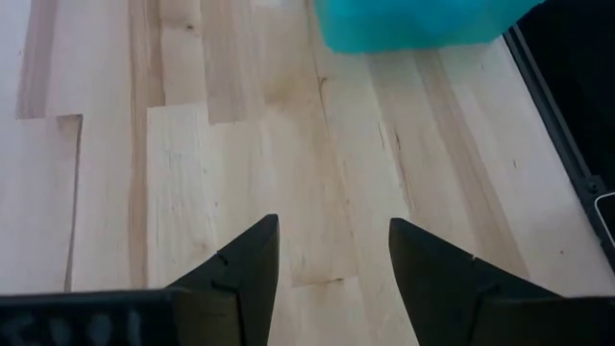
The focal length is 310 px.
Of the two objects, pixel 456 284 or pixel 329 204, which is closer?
pixel 456 284

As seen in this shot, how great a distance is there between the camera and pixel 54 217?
0.662ft

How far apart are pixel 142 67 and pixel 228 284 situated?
9.66 inches

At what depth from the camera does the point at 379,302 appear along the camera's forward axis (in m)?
0.208

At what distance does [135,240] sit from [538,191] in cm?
30.6

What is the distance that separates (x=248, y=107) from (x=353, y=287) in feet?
0.511

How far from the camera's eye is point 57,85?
0.233 meters

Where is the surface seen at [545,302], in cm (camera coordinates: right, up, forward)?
(3.4, -1.9, 4.5)

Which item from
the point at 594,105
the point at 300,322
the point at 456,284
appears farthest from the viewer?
the point at 594,105

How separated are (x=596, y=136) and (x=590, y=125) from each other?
1.2cm

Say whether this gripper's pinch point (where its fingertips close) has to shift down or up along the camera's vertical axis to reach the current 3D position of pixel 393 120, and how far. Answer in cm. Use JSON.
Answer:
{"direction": "up", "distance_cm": 6.4}

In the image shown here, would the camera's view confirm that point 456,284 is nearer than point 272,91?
Yes

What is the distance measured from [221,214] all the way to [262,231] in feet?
0.442

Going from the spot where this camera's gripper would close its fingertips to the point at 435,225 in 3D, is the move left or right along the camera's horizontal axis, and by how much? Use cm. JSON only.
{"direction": "right", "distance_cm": 8.3}

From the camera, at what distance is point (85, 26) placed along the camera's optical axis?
253mm

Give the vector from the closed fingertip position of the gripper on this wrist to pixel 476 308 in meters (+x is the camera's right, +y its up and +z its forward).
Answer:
(0.022, -0.007, -0.050)

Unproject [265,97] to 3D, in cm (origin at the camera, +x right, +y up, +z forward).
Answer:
(-3.6, 6.3, 25.1)

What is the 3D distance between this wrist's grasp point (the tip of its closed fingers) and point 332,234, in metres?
0.113

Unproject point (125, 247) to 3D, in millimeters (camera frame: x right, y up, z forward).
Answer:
(-120, -47, 201)

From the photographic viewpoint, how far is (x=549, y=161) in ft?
0.857

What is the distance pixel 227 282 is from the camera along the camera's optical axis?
62 mm

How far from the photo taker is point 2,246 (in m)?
0.193

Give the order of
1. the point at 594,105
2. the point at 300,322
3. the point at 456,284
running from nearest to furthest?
the point at 456,284 < the point at 300,322 < the point at 594,105

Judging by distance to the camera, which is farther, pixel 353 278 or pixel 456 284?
pixel 353 278

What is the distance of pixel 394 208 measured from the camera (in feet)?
0.762

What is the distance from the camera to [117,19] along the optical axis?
26.0cm

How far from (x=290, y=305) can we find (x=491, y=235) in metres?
0.158
